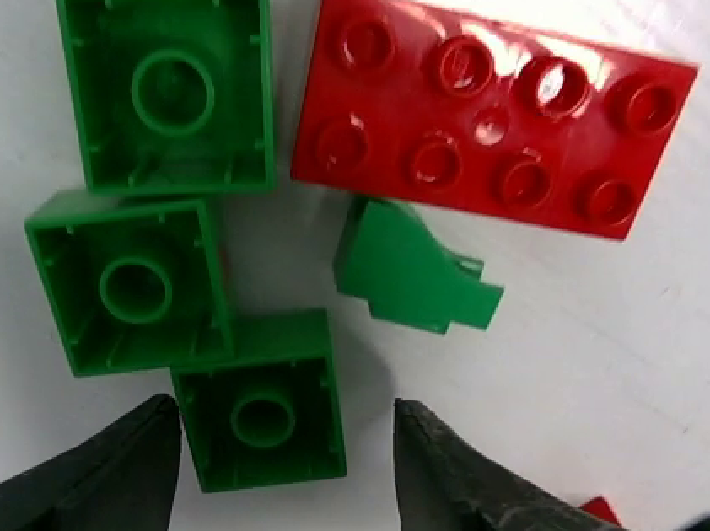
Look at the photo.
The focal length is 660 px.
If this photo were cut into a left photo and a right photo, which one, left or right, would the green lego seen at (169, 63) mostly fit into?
Left.
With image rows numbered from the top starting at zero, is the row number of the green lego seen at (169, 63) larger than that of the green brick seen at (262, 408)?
No.
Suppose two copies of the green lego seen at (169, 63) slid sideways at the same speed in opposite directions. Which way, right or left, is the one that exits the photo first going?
Left.
